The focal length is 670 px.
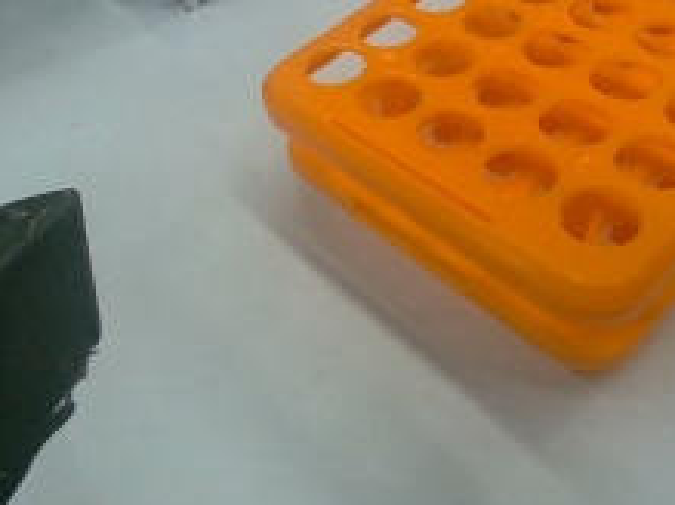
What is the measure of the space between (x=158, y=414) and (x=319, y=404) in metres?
0.045

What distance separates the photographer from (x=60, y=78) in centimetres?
29.9

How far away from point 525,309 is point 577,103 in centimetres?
5.6

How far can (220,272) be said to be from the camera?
218mm

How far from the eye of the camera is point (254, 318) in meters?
0.205

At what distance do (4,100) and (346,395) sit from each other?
0.212m

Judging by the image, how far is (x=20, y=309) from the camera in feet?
0.250

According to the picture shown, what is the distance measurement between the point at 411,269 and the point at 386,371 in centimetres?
3.5

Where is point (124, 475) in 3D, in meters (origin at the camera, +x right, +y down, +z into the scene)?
(-0.056, 0.058, 0.180)

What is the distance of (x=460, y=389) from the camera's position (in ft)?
0.595

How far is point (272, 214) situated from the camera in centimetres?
23.0

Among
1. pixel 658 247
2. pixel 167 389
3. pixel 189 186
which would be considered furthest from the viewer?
pixel 189 186

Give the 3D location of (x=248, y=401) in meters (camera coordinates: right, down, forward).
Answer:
(-0.025, 0.041, 0.188)

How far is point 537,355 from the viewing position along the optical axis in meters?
0.184

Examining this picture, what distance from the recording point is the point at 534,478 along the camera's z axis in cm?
16.4

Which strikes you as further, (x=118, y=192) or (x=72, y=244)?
(x=118, y=192)

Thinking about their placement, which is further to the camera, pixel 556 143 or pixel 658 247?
pixel 556 143

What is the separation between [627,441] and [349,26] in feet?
0.466

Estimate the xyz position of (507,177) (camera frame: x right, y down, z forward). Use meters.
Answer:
(0.042, -0.019, 0.165)

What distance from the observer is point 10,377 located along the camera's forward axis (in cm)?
7.5

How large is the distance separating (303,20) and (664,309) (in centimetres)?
20.6

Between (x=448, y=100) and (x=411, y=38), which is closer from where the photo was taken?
(x=448, y=100)

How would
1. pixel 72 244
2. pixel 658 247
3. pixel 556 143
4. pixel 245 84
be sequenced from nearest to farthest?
pixel 72 244
pixel 658 247
pixel 556 143
pixel 245 84
